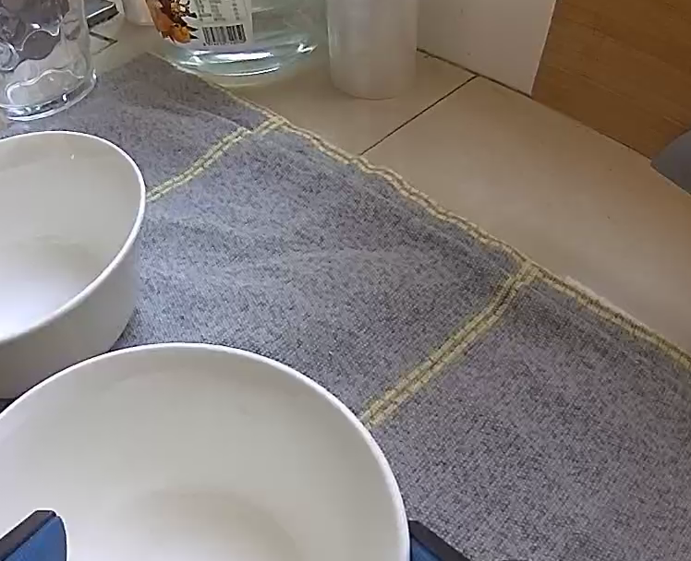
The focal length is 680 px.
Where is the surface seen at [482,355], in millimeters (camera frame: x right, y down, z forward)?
(48, 25, 237)

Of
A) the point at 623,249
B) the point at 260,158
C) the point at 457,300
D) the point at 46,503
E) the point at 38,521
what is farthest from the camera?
the point at 260,158

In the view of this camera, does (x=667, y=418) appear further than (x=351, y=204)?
No

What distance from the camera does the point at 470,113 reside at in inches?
13.70

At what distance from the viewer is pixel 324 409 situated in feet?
0.476

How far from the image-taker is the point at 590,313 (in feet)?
0.823

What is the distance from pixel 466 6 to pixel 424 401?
234 millimetres

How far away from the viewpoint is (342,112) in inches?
13.69

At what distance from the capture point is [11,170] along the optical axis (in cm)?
24.7

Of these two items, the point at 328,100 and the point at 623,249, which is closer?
the point at 623,249

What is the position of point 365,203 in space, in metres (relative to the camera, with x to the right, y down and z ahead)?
(0.009, -0.032, 0.288)

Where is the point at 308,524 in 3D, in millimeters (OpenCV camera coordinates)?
(-7, 52, 142)

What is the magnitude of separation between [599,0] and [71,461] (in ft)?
0.753

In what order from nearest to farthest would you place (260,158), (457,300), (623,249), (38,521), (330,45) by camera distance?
1. (38,521)
2. (457,300)
3. (623,249)
4. (260,158)
5. (330,45)

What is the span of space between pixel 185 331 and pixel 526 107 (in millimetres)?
222

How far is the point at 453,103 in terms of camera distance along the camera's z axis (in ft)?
1.159

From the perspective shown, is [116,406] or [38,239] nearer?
[116,406]

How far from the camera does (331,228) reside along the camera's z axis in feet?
0.916

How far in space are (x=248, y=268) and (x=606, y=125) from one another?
0.487 feet

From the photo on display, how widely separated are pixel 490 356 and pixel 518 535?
0.066 metres

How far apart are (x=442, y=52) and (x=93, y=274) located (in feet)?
0.783

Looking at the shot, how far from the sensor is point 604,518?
7.68 inches

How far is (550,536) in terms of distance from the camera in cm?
19.1
